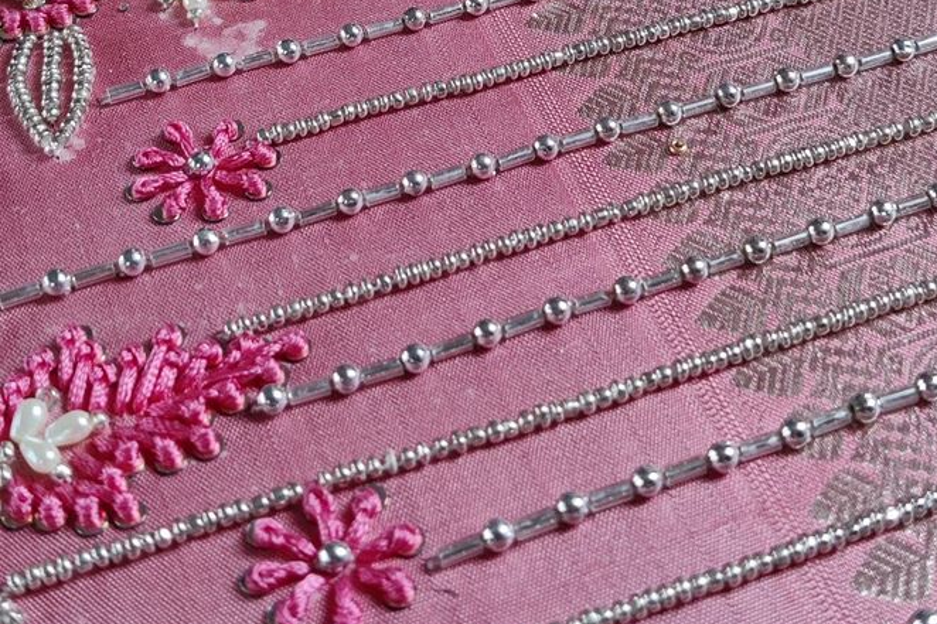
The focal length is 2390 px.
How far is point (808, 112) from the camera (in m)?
0.333
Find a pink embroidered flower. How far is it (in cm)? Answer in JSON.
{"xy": [331, 562], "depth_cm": 28.0}
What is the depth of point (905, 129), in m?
0.329
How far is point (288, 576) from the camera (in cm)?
28.0
